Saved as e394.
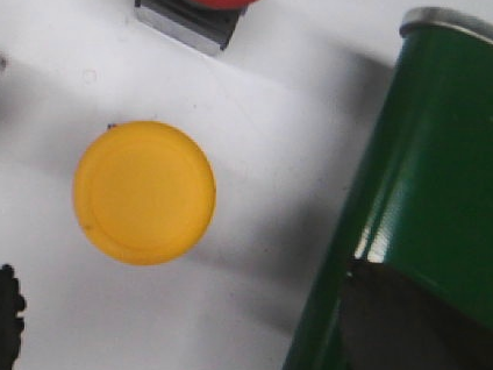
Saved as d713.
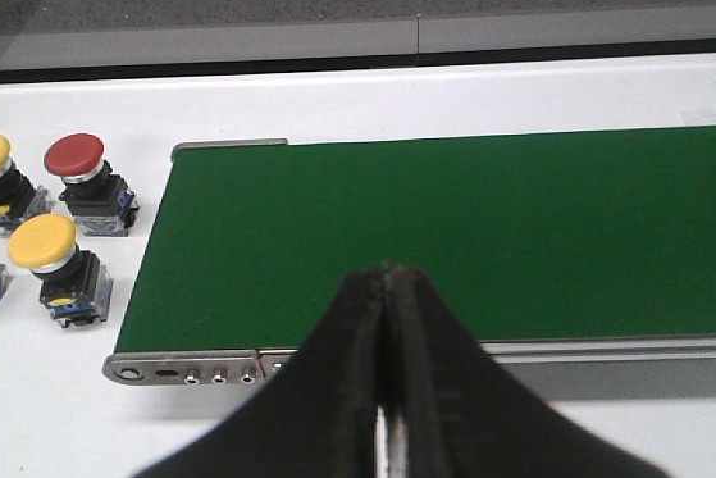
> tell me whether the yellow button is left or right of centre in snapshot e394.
left
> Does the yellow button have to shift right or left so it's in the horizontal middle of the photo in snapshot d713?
right
